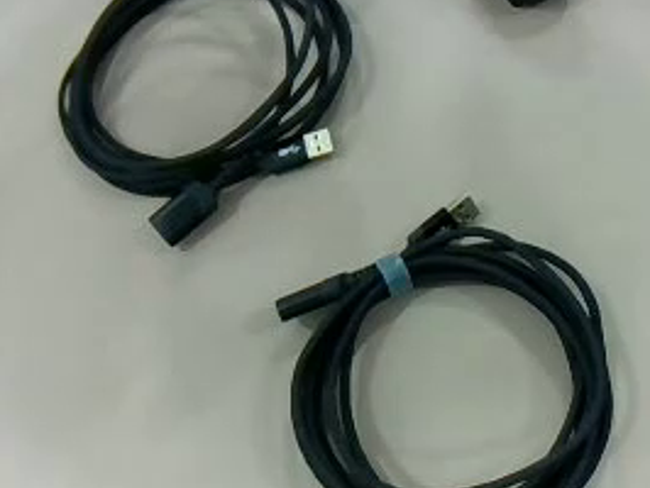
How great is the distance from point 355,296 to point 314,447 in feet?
0.217

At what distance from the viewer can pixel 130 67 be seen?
0.476 meters

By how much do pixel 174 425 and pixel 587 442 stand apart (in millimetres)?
181

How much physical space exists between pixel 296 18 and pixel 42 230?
17.3cm

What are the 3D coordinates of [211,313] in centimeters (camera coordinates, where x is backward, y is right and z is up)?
(-40.5, -5.3, -3.2)

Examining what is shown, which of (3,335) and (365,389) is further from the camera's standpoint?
(3,335)

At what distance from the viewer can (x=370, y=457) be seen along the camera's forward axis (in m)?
0.360

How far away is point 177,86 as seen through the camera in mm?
462

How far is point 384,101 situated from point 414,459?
0.174 meters

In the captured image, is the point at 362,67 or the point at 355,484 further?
the point at 362,67

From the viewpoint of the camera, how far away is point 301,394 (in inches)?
14.12

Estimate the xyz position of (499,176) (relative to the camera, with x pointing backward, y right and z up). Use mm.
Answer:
(-394, 79, 31)

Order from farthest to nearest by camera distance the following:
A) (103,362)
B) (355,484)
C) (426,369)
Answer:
(103,362) > (426,369) > (355,484)

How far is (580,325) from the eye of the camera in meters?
0.344

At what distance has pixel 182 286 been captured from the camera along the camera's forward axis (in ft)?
1.357

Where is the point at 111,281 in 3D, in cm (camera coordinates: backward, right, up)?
(-42.6, -10.5, -1.7)

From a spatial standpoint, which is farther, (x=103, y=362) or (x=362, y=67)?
(x=362, y=67)

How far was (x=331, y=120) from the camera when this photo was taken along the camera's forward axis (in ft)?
1.406

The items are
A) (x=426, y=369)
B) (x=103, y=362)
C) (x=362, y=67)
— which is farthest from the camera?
(x=362, y=67)

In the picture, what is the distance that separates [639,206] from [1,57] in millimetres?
377

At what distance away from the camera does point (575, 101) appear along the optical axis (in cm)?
40.0

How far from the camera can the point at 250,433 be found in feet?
1.237
